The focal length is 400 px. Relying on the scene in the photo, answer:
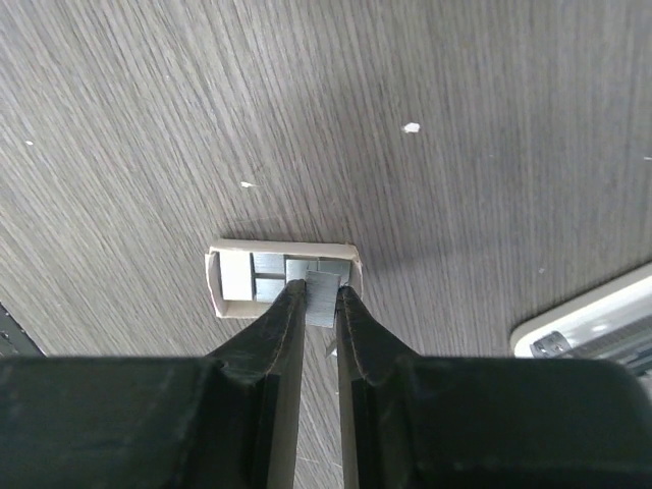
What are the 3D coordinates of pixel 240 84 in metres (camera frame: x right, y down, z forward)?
(-0.028, -0.052, 0.130)

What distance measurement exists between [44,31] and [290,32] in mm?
77

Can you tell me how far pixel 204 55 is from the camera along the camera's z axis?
4.95 inches

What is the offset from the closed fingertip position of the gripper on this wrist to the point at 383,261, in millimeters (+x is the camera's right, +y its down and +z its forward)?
(25, -11, 12)

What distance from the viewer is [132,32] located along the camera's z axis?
12.3 cm

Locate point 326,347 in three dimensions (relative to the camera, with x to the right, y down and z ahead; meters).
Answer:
(0.000, 0.048, 0.186)

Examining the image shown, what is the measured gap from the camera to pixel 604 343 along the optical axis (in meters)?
0.153

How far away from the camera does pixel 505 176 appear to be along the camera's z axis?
14.3 cm

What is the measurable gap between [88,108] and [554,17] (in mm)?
152

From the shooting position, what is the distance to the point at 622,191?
0.144 m

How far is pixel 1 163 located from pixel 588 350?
234 mm

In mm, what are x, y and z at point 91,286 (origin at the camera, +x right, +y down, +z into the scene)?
(-103, 19, 172)

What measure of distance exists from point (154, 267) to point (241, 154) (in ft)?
0.210

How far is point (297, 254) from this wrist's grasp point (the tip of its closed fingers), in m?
0.017

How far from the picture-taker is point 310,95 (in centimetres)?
13.1

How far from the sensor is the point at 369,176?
144 millimetres

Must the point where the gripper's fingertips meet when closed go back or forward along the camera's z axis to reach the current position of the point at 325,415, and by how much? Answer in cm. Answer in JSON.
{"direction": "forward", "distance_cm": 6.1}

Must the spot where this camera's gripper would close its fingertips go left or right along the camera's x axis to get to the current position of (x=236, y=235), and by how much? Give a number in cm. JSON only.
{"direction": "left", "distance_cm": 3.3}

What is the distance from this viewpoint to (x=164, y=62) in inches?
5.00

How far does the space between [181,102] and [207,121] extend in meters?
0.010

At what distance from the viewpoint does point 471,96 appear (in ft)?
0.425

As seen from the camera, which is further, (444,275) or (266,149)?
(444,275)

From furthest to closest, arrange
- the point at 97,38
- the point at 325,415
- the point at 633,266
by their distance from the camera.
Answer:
the point at 325,415
the point at 633,266
the point at 97,38

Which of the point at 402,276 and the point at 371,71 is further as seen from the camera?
the point at 402,276

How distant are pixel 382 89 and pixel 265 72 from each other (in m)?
0.038

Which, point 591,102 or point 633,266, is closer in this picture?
point 591,102

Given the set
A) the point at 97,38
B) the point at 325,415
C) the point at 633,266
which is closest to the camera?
the point at 97,38
